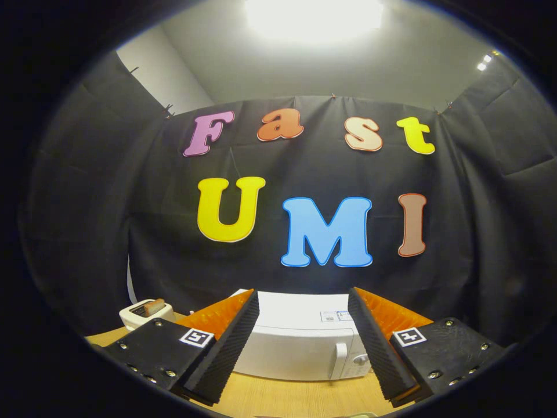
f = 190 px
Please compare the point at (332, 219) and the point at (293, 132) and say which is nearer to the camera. That would be the point at (332, 219).
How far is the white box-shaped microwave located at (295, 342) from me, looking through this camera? Around 29.6 cm.
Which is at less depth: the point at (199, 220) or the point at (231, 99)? It's the point at (199, 220).
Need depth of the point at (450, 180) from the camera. That's 60.6 cm.
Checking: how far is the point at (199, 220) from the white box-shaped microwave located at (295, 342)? About 63.6 cm.
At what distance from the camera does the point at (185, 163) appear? 85.0 cm.
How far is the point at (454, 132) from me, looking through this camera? 61.7 cm.
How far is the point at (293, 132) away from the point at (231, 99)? roughly 179.3 cm
